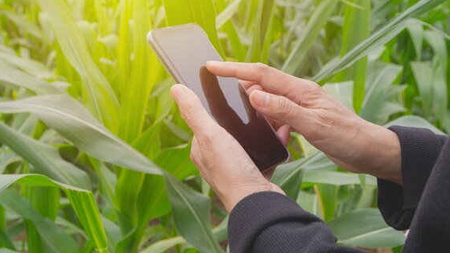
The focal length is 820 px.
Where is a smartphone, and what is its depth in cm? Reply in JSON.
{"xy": [217, 91], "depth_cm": 67.9}
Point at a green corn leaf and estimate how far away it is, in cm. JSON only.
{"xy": [108, 143], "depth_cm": 74.2}
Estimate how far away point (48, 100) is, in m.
0.791
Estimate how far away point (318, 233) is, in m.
0.533
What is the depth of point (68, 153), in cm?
101.4
